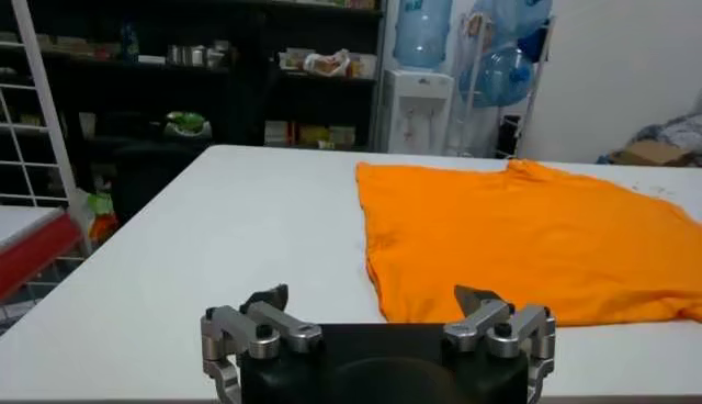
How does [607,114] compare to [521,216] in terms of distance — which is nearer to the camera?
[521,216]

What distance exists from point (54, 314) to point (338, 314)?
0.248 m

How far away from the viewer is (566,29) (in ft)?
6.672

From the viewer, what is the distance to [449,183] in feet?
2.054

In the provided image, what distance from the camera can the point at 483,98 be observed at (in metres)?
1.783

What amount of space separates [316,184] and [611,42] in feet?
7.687

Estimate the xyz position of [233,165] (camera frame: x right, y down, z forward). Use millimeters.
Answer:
(-221, -71, 662)

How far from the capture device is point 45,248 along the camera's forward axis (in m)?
0.454

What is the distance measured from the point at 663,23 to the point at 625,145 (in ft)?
2.353

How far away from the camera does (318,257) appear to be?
1.366 ft

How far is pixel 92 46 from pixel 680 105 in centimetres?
342.5

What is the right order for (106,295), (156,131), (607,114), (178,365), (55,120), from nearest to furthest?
(178,365) < (106,295) < (55,120) < (156,131) < (607,114)

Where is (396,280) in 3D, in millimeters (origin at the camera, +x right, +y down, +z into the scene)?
(45, 79, 371)

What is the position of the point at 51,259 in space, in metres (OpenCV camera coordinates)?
(-0.388, 0.071, 0.458)

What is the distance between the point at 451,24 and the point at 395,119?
693 mm

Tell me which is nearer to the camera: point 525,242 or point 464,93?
point 525,242

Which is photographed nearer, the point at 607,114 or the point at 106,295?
the point at 106,295

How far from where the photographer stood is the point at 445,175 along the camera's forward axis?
663 millimetres

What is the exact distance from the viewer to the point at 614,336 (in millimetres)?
330

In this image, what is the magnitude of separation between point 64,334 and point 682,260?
67.9 centimetres

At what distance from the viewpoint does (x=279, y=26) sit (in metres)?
1.877

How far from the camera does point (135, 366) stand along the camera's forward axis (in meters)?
0.270

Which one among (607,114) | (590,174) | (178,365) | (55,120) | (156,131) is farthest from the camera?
(607,114)
